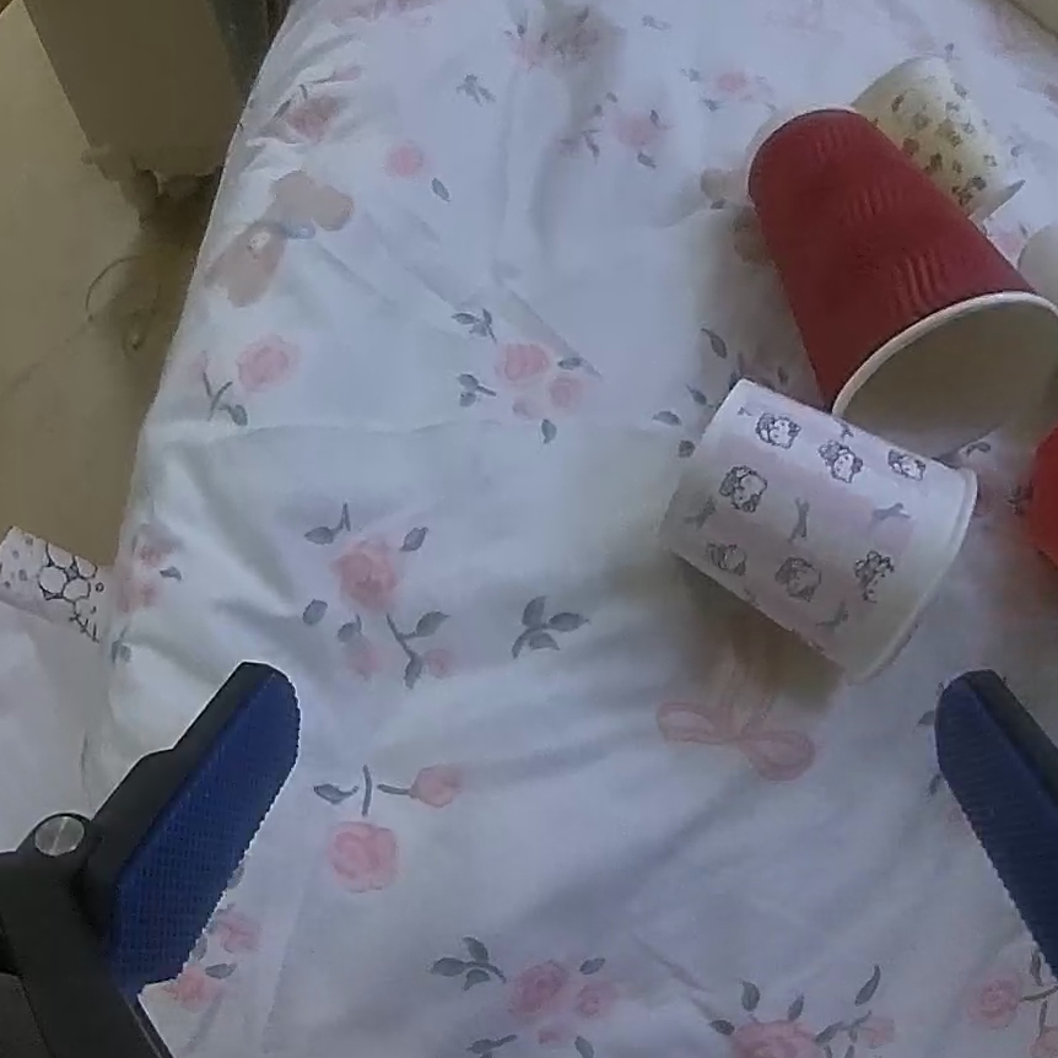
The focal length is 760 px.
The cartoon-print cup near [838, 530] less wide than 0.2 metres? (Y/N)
Y

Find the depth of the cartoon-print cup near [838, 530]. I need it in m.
0.182 metres

